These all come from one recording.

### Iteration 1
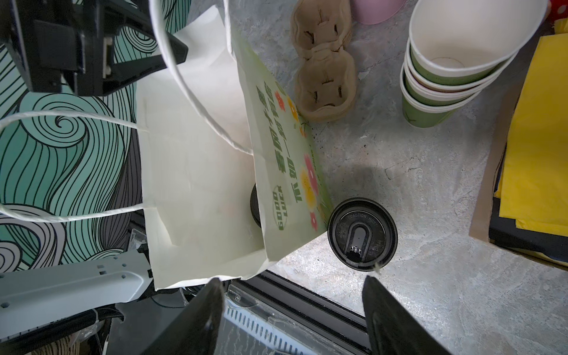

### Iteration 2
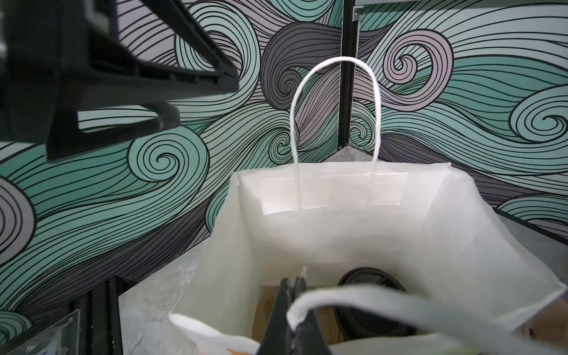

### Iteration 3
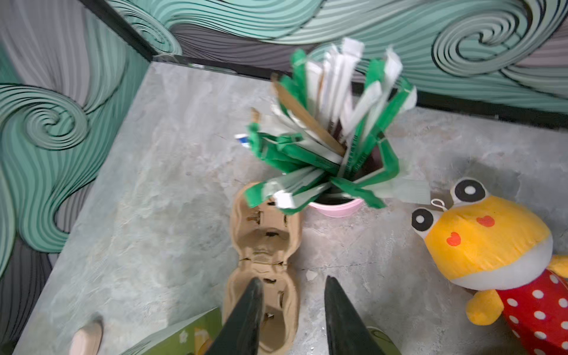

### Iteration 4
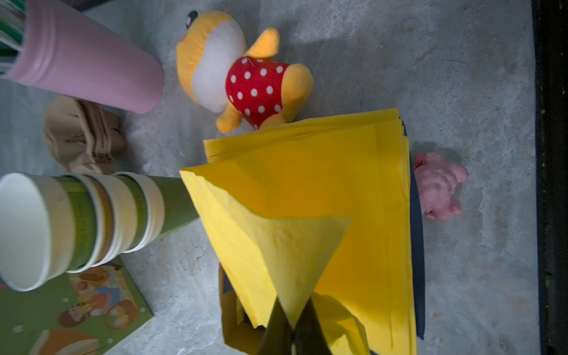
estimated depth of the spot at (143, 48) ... 366 millimeters
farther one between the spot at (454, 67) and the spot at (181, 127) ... The spot at (181, 127)
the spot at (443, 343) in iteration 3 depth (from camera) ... 266 millimeters
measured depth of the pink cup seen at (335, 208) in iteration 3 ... 194 millimeters
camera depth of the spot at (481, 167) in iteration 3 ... 302 millimeters
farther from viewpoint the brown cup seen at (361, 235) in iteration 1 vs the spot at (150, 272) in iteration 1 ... The spot at (150, 272) in iteration 1
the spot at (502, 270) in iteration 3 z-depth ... 212 millimeters
